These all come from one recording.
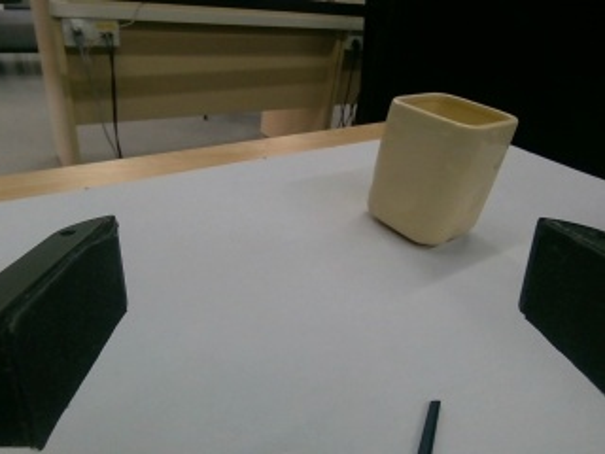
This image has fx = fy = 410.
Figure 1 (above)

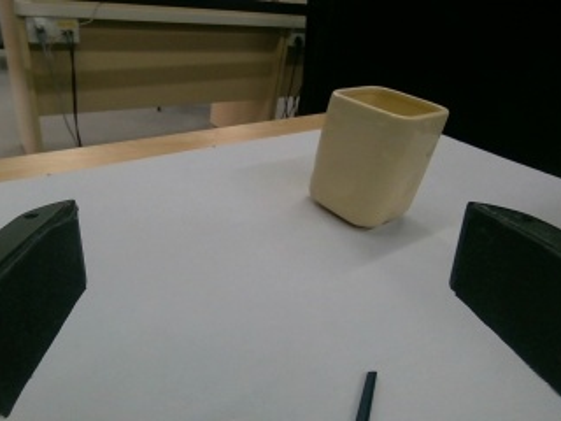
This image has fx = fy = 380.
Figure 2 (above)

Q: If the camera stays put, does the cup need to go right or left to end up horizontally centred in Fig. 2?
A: left
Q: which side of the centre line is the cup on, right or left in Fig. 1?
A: right
